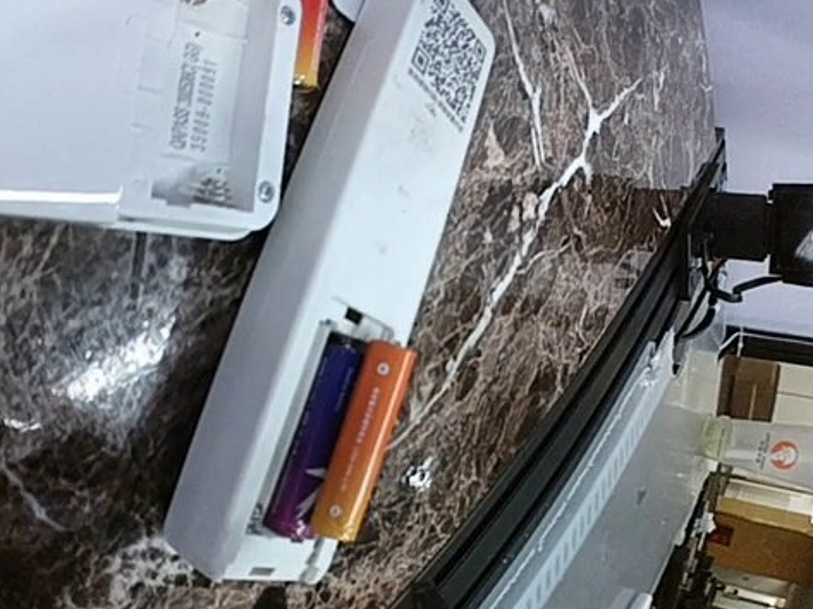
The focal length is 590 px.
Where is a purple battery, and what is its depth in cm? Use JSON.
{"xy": [287, 516], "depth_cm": 11.7}
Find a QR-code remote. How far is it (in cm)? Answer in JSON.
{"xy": [447, 59], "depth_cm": 13.3}
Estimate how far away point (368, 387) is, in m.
0.120
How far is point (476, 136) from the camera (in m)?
0.185
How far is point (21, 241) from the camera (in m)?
0.090
